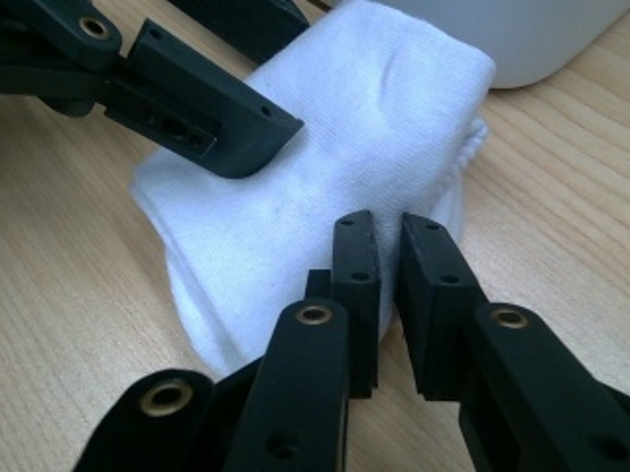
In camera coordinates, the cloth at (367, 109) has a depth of eleven centimetres.
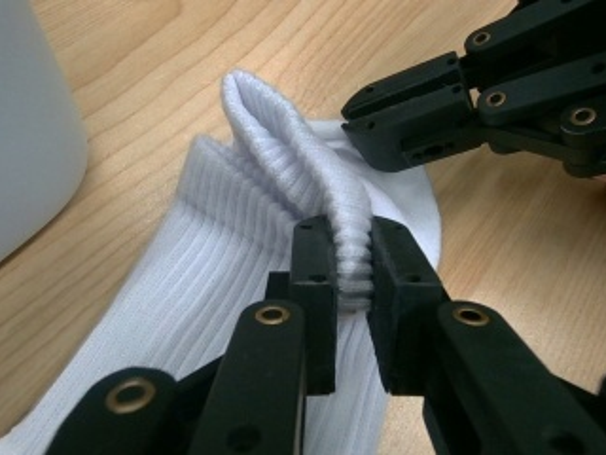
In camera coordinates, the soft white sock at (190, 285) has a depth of nineteen centimetres.
